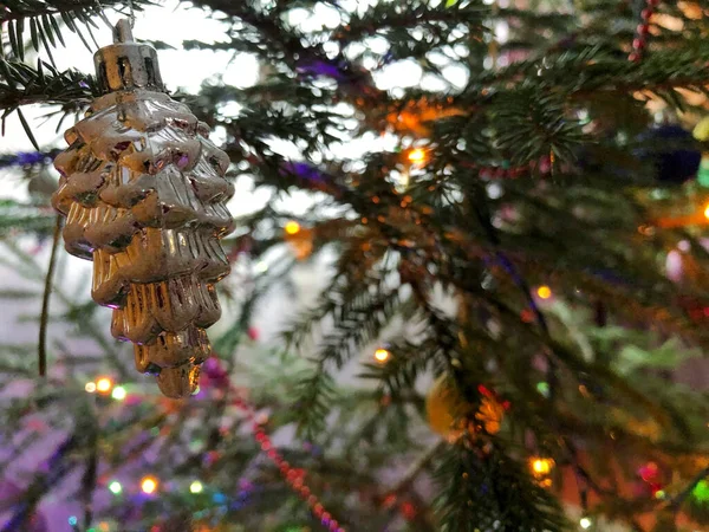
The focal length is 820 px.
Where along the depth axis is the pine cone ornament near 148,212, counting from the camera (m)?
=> 0.186m.
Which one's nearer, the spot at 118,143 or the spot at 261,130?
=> The spot at 118,143.
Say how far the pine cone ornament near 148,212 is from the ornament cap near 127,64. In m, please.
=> 0.040m.
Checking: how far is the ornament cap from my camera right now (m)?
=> 0.198m.
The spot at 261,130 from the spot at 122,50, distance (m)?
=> 0.055m.
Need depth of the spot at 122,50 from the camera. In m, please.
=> 0.198m.
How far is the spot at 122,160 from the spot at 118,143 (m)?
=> 0.004m.
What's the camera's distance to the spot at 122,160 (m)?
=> 0.188m.
